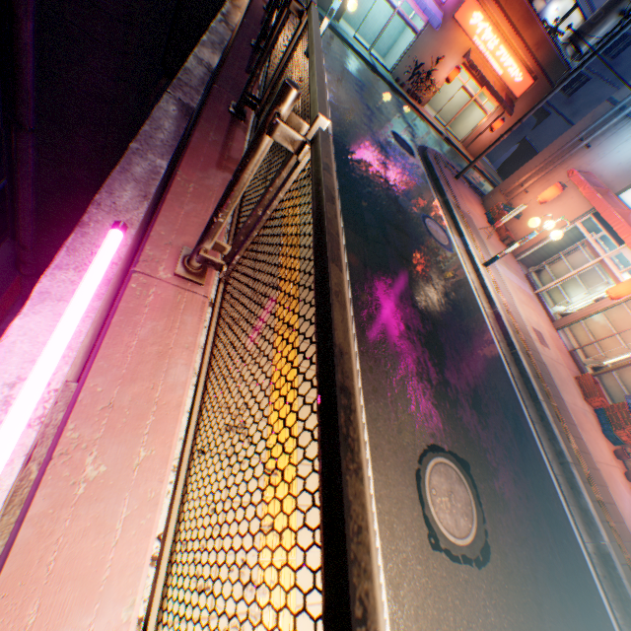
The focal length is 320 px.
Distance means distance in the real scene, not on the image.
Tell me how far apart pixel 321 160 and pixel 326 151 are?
0.11 m

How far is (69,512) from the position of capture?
1.24m

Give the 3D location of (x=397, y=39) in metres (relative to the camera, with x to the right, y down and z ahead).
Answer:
(5.52, -18.47, 21.14)

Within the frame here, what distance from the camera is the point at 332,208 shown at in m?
1.09

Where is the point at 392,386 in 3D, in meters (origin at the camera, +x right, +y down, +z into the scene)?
(1.18, 1.09, 4.81)

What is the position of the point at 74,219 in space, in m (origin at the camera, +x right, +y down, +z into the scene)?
(-5.14, -2.05, 6.73)

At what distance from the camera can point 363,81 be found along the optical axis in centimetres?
1527

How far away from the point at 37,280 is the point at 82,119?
15.9 ft

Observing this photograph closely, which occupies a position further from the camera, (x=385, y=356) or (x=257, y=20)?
(x=257, y=20)

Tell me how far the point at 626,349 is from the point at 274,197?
49.8 feet

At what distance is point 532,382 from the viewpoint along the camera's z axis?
7.84m

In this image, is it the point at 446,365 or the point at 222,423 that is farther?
the point at 446,365

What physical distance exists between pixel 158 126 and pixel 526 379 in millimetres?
9129

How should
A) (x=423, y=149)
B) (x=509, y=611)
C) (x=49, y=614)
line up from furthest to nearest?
(x=423, y=149) → (x=509, y=611) → (x=49, y=614)

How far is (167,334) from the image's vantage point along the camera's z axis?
183 centimetres

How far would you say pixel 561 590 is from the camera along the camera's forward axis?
4.76 meters

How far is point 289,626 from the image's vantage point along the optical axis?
2.33m

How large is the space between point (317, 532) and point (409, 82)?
997 inches

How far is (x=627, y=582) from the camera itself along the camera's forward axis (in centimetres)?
563

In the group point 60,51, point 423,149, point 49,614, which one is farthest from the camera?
point 423,149

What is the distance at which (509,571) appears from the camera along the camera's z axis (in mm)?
4301

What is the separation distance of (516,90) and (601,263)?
16.2 m

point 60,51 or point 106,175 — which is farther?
point 106,175
